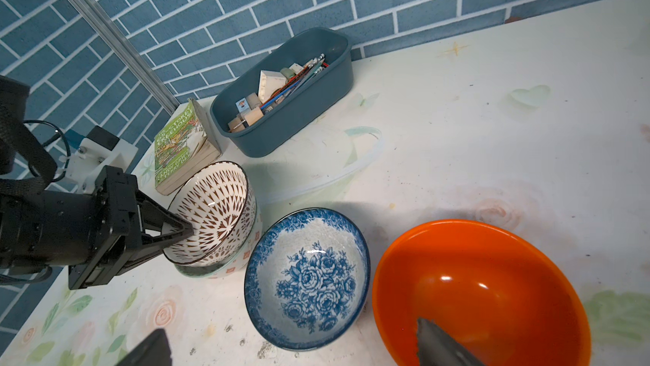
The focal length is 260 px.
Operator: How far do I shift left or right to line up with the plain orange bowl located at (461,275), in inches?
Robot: My estimate is 5.4 in to the right.
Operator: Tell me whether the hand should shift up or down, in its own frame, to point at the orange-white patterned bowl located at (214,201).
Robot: It's down.
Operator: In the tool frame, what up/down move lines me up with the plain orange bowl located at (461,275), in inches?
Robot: Move the gripper 2.4 in down.
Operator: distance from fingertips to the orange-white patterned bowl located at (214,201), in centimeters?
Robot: Estimated at 25.2 cm.
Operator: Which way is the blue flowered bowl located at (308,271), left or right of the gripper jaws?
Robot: I'm going with right.
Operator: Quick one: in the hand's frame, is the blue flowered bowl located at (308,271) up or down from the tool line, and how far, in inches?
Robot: You'd move 4.1 in down.
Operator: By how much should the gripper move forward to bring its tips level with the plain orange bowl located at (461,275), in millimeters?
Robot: Roughly 94 mm ahead of the tips.
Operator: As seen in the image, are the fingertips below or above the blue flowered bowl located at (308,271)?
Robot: The fingertips appear below the blue flowered bowl located at (308,271) in the image.
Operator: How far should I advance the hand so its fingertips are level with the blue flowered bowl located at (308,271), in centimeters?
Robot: 14.4 cm more.
